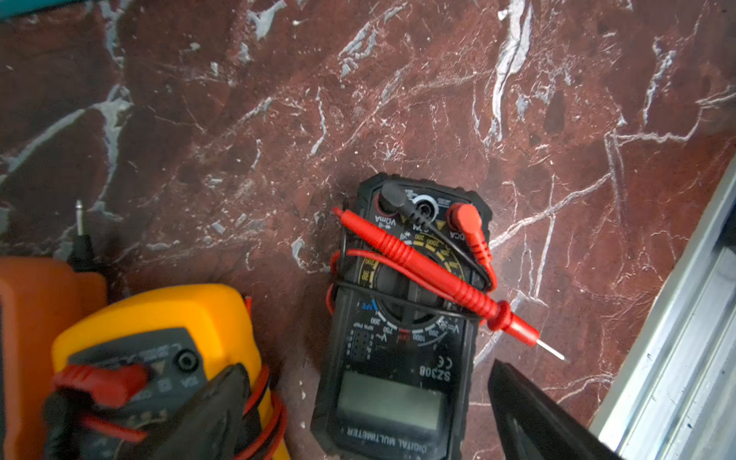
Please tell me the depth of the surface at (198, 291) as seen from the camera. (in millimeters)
About 104 millimeters
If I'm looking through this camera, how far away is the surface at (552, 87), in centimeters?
About 17.2 centimeters
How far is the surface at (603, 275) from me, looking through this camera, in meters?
About 0.174 meters
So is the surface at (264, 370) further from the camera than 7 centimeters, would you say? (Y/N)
Y
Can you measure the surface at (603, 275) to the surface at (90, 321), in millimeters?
About 274 millimeters
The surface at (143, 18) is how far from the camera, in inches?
About 5.4 inches
